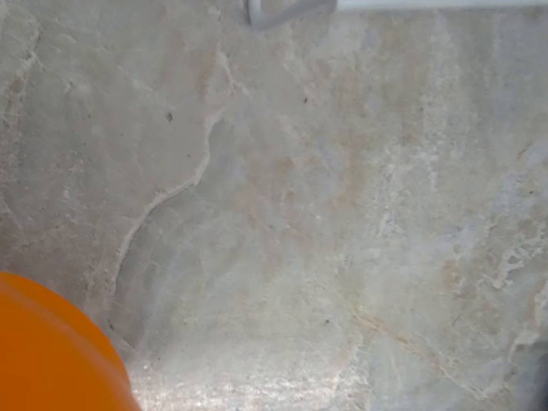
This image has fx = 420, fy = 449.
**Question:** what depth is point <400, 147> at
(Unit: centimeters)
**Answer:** Looks like 18.6 cm.

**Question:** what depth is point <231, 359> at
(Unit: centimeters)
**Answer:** Looks like 15.9 cm.

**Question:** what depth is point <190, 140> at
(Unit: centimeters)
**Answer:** Looks like 15.2 cm.

